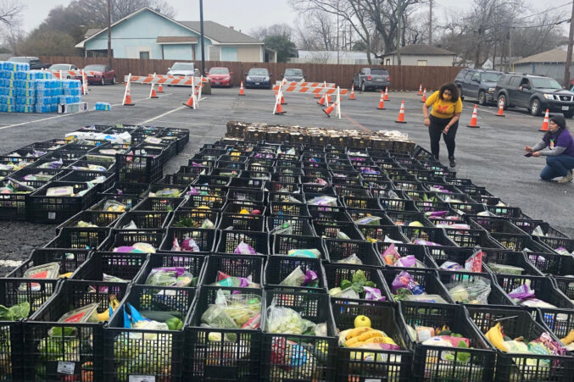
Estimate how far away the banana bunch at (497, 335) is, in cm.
361.6
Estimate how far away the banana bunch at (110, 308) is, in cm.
375.0
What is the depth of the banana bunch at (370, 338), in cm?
352.3
